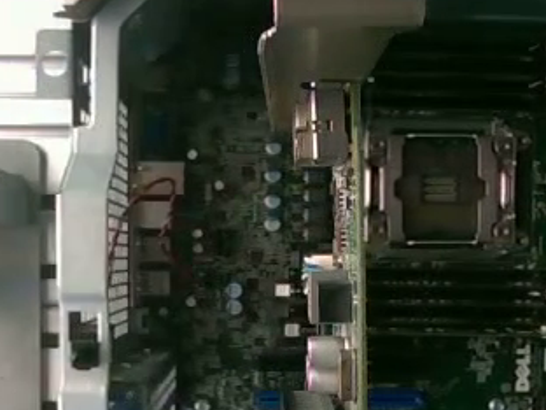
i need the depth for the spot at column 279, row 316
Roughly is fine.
364 mm
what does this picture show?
it shows the inside of an open computer, with circuit boards, a cpu socket and part of the metal case.
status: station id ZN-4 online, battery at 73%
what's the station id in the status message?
it's ZN-4
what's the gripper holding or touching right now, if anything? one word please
nothing
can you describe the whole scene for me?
this is a look inside an open dell computer, with dark circuit boards and a light metal case frame along the left side. a board on the right has a square metal-framed cpu socket with rows of long dark slots above and below it. there are also small round capacitors, some red wires and blue connectors around the boards.
